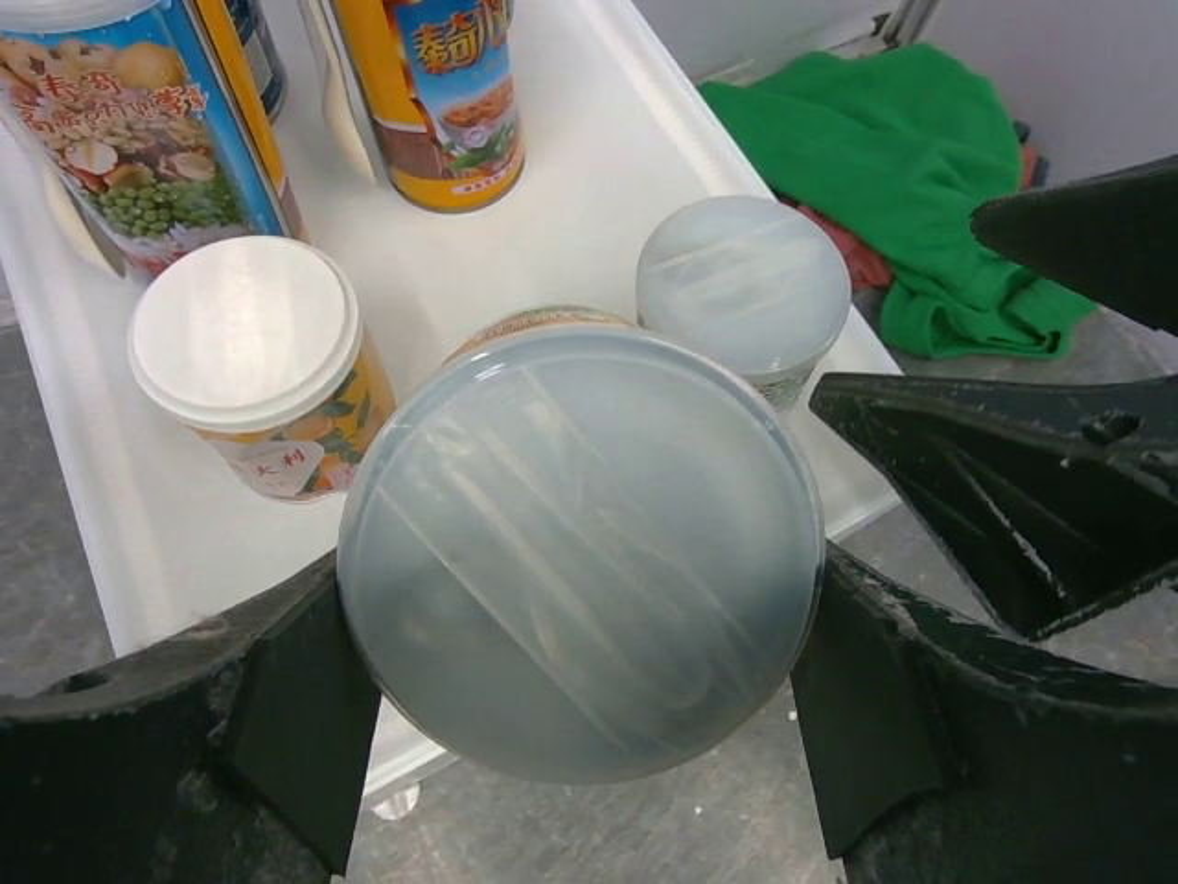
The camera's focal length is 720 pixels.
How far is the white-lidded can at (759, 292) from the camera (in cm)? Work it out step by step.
Physical span ≈ 6.5 cm
Edge pixels: (658, 229), (834, 340)
Apparent span = √((834 − 658)² + (340 − 229)²) = 208 px
Distance from the camera = focal length × physical span ÷ apparent span = 720 × 6.5 ÷ 208 = 22.5 cm
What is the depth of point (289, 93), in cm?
32.7
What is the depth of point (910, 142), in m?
0.651
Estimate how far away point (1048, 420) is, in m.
0.134
